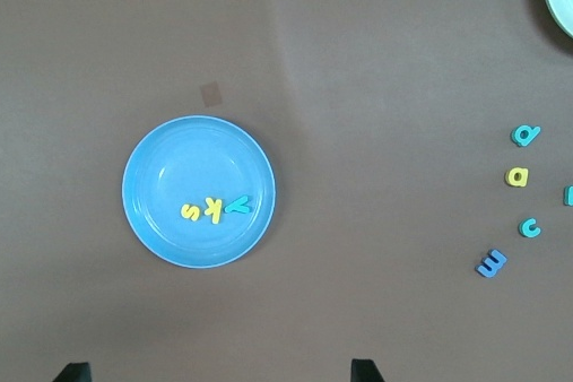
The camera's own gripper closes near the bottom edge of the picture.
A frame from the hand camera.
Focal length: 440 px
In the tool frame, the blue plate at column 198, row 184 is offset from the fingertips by 6.1 centimeters left, 5.0 centimeters up and 42.8 centimeters forward.
